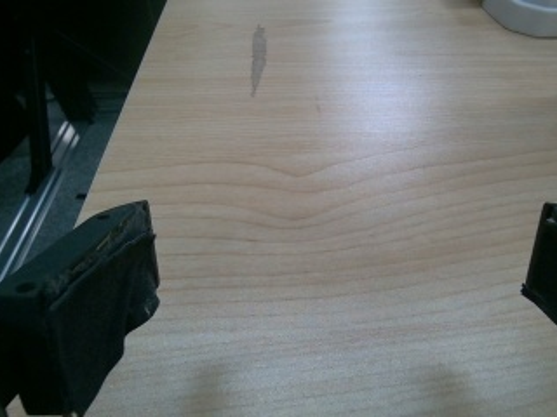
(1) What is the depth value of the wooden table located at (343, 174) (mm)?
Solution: 165 mm
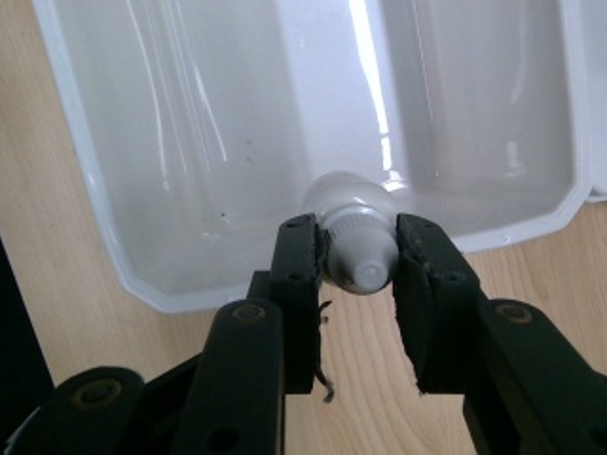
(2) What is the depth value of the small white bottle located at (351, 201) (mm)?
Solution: 119 mm
